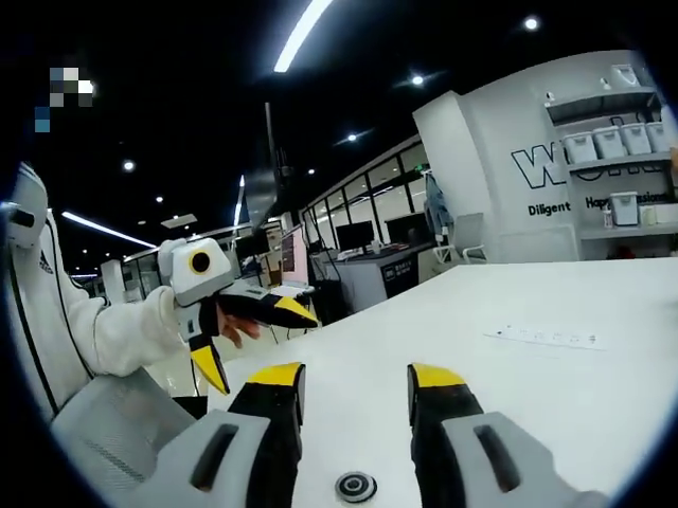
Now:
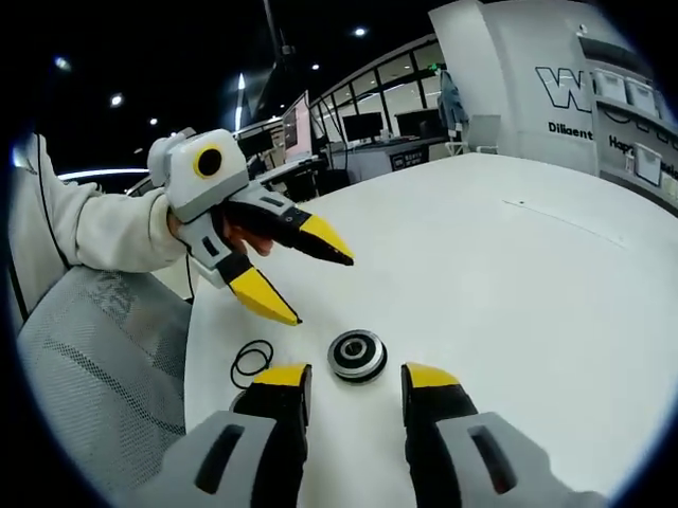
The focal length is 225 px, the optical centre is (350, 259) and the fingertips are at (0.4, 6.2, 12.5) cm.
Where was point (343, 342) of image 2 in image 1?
[345, 480]
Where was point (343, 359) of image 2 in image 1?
[346, 490]
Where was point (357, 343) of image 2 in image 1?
[355, 481]
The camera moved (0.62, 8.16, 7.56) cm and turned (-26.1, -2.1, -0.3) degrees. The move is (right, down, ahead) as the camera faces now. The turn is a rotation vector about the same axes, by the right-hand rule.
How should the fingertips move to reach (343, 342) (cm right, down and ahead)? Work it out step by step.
Same point in image 1: (345, 480)
Lens distortion: too large to triangulate
Depth by eye ≈ 16.0 cm
Right of the camera ≈ -0.5 cm
Down from the camera ≈ 6.2 cm
Offset = (right, down, depth) - fingertips = (-0.5, 6.2, 16.0) - (0.4, 6.2, 12.5) = (-0.9, 0.0, 3.5) cm
Would closing now pinch that exact spot? no
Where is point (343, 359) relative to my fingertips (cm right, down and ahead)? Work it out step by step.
Same point in image 1: (346, 490)
Lens distortion: too large to triangulate
Depth by eye ≈ 14.7 cm
Right of the camera ≈ -0.5 cm
Down from the camera ≈ 7.0 cm
Offset = (right, down, depth) - fingertips = (-0.5, 7.0, 14.7) - (0.4, 6.2, 12.5) = (-0.9, 0.8, 2.2) cm
Would closing now pinch that exact spot? no
